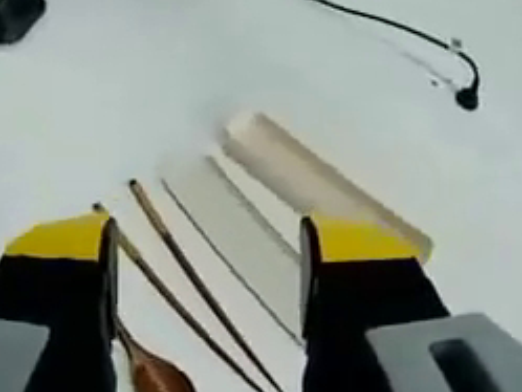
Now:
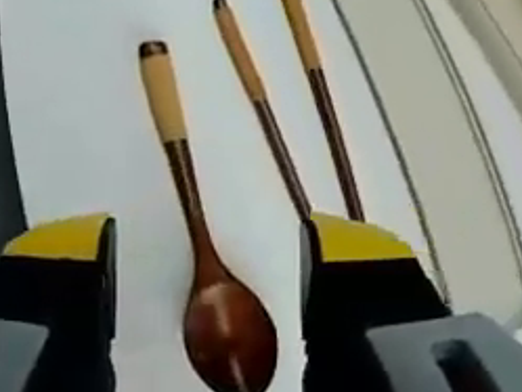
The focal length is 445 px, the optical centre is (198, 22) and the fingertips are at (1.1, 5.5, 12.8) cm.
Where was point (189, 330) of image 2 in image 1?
[135, 382]
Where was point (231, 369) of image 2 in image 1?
out of view
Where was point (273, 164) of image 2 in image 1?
[158, 294]
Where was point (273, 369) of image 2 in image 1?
out of view
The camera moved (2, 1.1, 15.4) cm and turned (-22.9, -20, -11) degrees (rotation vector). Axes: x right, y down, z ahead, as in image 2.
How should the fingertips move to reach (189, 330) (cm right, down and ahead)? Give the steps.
In image 1: (135, 382)
Lens distortion: too large to triangulate
Estimated depth ≈ 15.7 cm
Right of the camera ≈ -0.4 cm
Down from the camera ≈ 13.2 cm
Offset = (right, down, depth) − fingertips = (-0.4, 13.2, 15.7) − (1.1, 5.5, 12.8) = (-1.5, 7.7, 2.9) cm
Between the fingers? no
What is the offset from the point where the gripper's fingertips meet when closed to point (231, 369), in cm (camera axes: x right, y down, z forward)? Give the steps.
In image 1: out of view, so can't triangulate
Estimated depth ≈ 14.1 cm
Right of the camera ≈ 1.4 cm
Down from the camera ≈ 14.3 cm
Offset = (right, down, depth) − fingertips = (1.4, 14.3, 14.1) − (1.1, 5.5, 12.8) = (0.3, 8.8, 1.3) cm
Between the fingers? no
